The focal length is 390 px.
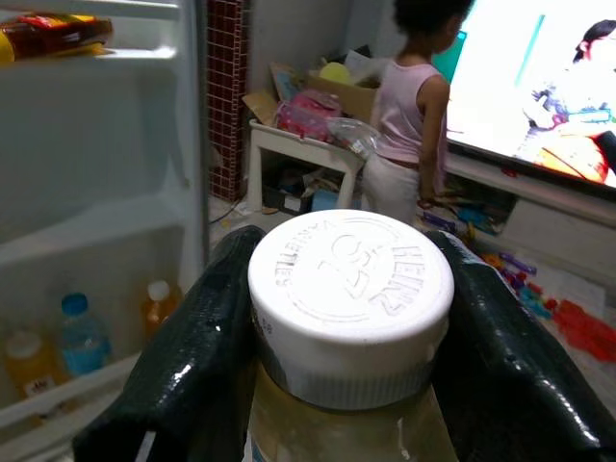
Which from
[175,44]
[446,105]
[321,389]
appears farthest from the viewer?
[446,105]

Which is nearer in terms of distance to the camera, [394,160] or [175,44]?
[175,44]

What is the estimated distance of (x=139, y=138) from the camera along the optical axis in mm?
507

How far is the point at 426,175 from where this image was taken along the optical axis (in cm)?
104.8

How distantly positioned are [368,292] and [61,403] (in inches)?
25.62

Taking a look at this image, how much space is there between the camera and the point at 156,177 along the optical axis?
0.548m

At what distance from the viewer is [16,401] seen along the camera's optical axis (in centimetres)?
53.9

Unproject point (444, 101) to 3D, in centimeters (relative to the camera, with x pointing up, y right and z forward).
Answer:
(30.6, 33.9, 96.3)

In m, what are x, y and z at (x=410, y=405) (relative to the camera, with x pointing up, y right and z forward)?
(-0.033, 0.019, 0.071)

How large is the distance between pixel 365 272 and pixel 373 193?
3.548 ft

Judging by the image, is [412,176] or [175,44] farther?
[412,176]

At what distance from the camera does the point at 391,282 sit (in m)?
0.067

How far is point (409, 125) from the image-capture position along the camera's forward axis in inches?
39.86

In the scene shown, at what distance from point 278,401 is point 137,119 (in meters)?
0.500

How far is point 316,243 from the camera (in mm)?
75

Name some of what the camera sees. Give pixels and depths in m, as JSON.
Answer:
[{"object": "white-capped Heinz jar", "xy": [350, 289], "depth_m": 0.065}]

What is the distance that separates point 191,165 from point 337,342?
1.710 feet

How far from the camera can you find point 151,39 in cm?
45.5
